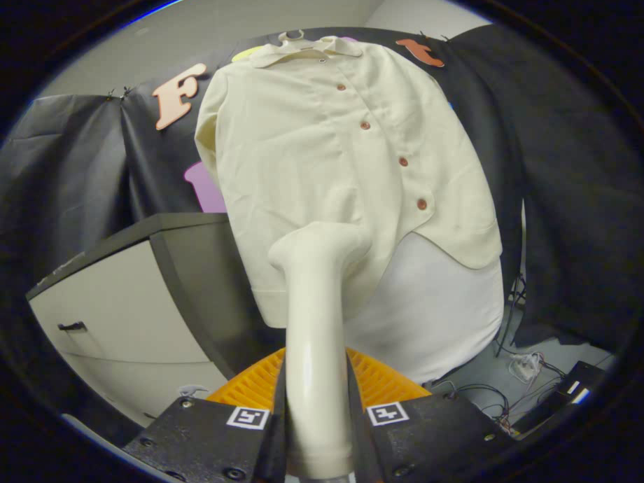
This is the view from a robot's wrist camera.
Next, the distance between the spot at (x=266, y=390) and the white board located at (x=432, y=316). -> About 30.1 cm apart.
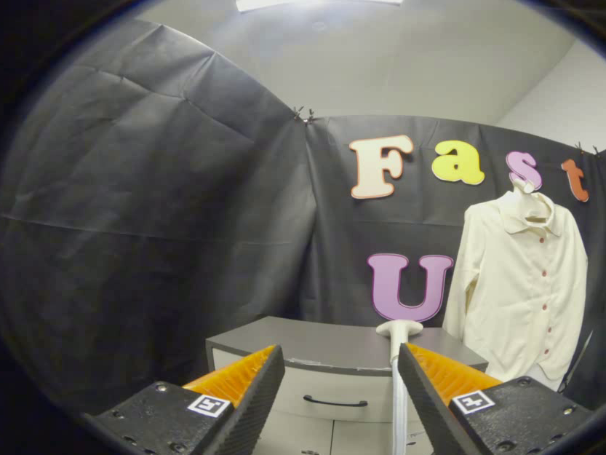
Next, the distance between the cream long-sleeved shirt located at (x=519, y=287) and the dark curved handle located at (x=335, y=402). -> About 49.7 cm apart.
